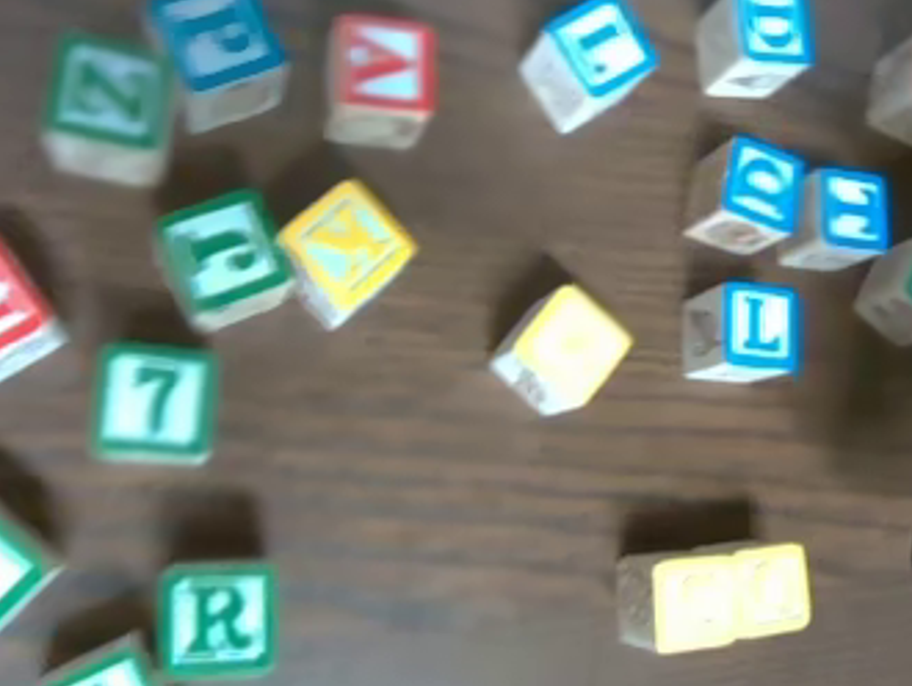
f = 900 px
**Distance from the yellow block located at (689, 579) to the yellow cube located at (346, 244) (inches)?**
6.1in

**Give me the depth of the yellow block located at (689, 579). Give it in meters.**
0.301m

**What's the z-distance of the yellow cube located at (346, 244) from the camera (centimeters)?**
27.0cm

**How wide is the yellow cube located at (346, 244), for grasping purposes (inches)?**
1.4in

